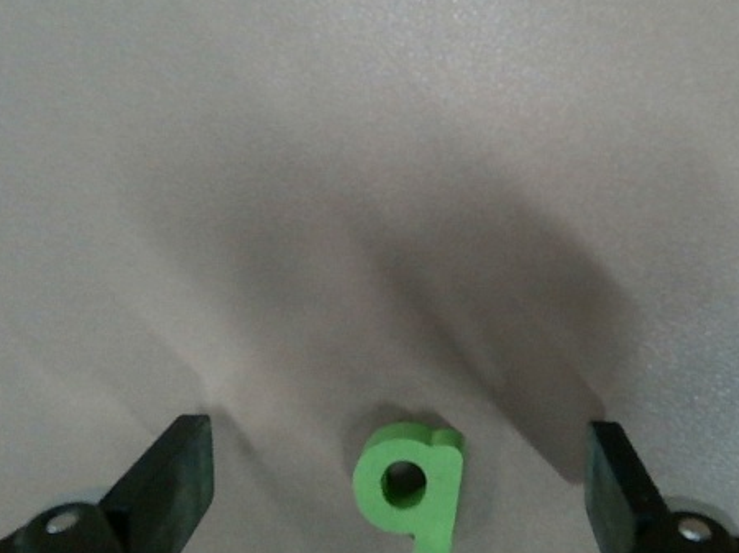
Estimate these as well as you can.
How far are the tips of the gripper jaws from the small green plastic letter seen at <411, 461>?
0.015 m
